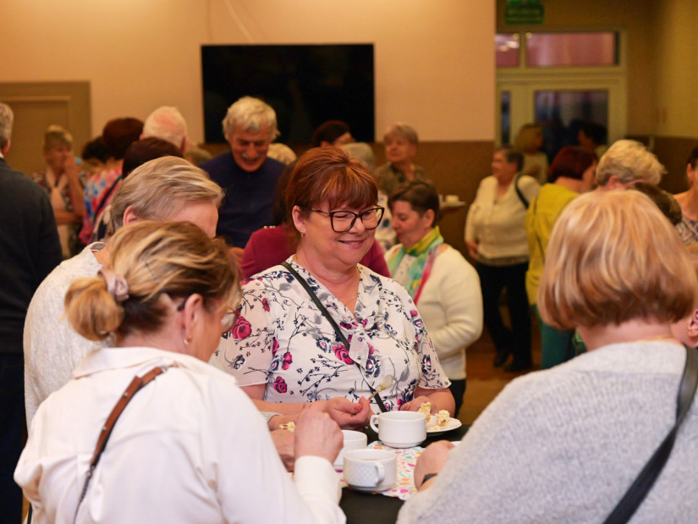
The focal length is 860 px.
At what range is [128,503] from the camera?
1285 millimetres

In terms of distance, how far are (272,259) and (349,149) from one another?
2078mm

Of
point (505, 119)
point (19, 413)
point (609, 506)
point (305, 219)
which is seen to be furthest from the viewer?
point (505, 119)

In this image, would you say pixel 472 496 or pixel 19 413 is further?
pixel 19 413

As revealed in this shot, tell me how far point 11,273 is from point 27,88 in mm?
5284

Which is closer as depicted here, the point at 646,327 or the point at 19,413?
the point at 646,327

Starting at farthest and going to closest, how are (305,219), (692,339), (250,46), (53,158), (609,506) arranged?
(250,46), (53,158), (305,219), (692,339), (609,506)

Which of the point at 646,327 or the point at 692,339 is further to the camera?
the point at 692,339

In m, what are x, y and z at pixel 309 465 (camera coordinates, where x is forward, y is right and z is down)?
(1.56, -0.07, 0.37)

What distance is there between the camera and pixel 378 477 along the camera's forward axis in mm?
1659

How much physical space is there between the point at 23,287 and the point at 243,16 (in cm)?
524

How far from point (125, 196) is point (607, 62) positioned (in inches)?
388

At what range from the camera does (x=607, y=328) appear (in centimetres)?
135

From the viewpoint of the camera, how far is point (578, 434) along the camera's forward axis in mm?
1232

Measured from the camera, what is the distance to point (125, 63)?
26.2 feet

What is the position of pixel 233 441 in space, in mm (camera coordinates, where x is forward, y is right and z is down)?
(1288, -172, 269)

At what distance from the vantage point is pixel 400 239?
397cm

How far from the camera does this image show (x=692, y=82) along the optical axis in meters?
9.06

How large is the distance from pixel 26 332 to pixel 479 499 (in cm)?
118

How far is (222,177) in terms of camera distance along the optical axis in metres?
4.32

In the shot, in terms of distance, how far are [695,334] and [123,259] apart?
118 cm

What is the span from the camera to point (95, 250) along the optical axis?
6.69ft

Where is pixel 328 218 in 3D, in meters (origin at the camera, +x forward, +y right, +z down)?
(2.40, -0.06, -0.12)
